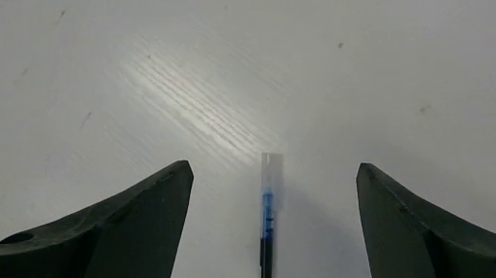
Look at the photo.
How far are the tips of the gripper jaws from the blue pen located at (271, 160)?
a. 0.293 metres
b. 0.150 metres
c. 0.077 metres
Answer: b
